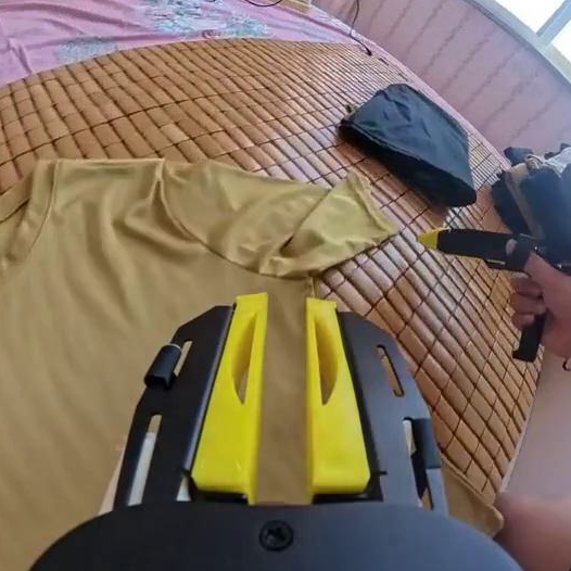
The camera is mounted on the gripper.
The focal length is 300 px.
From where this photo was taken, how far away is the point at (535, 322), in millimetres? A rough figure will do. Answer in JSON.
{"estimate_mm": 239}

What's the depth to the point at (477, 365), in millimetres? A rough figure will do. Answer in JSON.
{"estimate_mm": 317}

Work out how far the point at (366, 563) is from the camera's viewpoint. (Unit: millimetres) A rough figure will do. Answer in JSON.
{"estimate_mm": 38}

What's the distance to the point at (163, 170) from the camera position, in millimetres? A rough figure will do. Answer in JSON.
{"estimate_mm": 288}

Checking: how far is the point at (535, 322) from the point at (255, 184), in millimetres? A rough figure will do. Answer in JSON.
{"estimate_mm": 325}

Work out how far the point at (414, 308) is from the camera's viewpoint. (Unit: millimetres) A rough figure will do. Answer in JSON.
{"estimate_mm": 318}

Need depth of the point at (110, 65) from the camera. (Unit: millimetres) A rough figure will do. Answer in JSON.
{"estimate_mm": 349}

